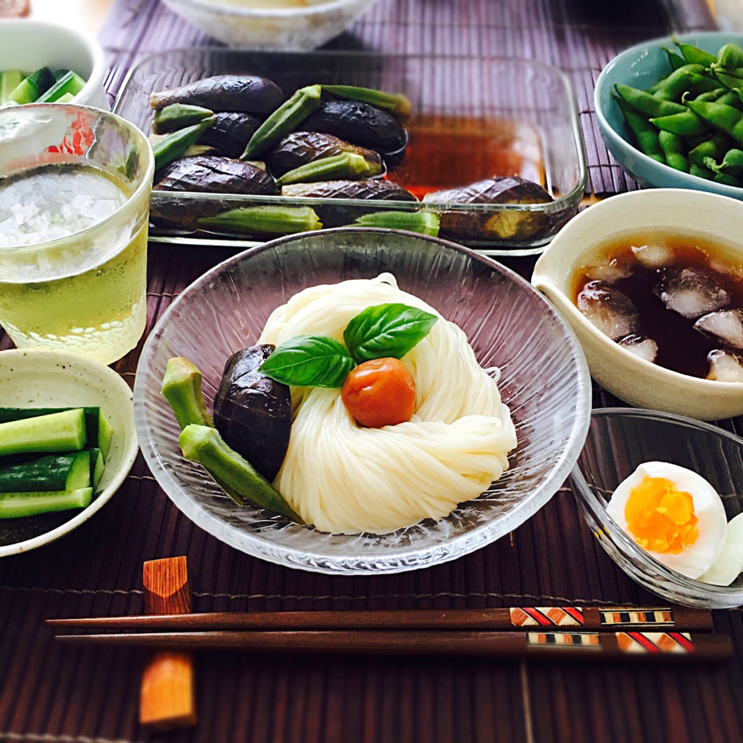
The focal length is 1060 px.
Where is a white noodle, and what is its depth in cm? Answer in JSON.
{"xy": [389, 454], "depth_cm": 38.2}
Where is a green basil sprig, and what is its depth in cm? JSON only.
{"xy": [360, 343], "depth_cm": 40.0}
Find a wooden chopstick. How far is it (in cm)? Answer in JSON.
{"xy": [441, 645], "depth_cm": 36.2}
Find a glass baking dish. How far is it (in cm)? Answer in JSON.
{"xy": [437, 151], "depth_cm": 56.9}
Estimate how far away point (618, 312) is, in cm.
45.4
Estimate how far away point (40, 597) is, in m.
0.39
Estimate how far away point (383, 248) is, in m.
0.45
